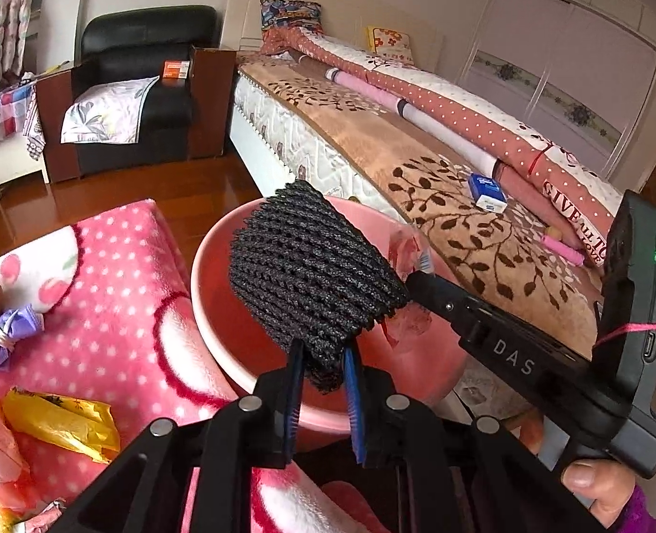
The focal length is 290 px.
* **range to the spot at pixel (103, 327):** 16.4 cm.
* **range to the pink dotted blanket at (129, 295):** 18.5 cm.
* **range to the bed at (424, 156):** 51.8 cm.
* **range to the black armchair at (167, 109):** 96.0 cm.
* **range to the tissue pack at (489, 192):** 41.3 cm.
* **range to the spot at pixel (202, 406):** 14.8 cm.
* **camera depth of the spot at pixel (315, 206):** 15.0 cm.
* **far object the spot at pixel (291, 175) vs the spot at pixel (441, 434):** The spot at pixel (291, 175).
